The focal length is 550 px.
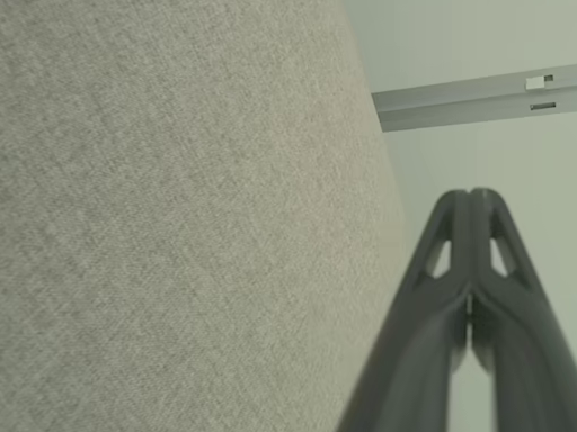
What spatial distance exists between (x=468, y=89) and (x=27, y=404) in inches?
25.59

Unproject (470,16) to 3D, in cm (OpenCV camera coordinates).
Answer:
(22.2, -25.2, 64.2)

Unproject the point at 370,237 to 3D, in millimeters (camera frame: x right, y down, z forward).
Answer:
(56, 15, 382)

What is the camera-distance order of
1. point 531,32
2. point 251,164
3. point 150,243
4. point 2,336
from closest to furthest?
point 2,336 → point 150,243 → point 251,164 → point 531,32

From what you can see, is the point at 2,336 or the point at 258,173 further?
the point at 258,173

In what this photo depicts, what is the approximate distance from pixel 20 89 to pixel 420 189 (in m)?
0.718

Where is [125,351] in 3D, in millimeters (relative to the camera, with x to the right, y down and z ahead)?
(-49, 42, 199)

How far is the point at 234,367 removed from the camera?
0.798 feet

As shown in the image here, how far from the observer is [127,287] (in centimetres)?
20.0

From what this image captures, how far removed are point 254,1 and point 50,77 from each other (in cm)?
12.5

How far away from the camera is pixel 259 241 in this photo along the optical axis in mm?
264

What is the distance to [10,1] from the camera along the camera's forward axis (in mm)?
168

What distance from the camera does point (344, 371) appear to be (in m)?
0.329

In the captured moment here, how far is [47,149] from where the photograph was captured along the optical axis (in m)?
0.177

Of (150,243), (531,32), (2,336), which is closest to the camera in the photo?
(2,336)

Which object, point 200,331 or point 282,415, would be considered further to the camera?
point 282,415

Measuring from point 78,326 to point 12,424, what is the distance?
0.095ft

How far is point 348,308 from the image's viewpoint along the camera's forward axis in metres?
0.341

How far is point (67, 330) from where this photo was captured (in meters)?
0.181

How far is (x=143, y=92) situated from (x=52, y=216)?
55mm

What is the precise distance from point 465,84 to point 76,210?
61.7 cm

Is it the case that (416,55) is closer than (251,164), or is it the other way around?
(251,164)

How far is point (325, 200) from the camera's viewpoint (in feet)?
1.065
